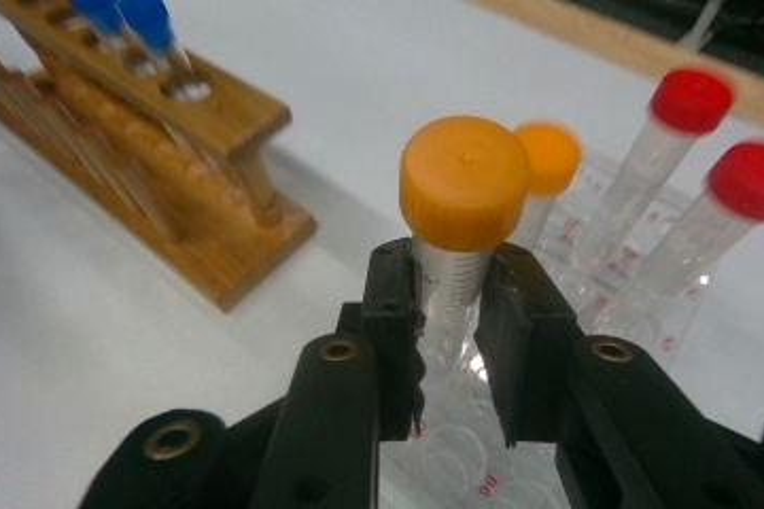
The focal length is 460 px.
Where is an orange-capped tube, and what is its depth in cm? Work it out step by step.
Location: (550, 143)
Edges: (543, 226), (549, 125)
Apparent span = √((549 - 543)² + (226 - 125)²) = 101 px
Real span ≈ 3.1 cm
Depth = focal length × real span / apparent span = 460 × 3.1 / 101 = 14.1 cm
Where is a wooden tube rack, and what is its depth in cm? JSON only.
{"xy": [158, 153], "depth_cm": 27.4}
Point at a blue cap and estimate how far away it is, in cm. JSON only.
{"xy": [153, 26], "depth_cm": 17.6}
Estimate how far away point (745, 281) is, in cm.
24.8
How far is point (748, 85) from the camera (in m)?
0.378
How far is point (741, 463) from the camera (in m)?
0.049
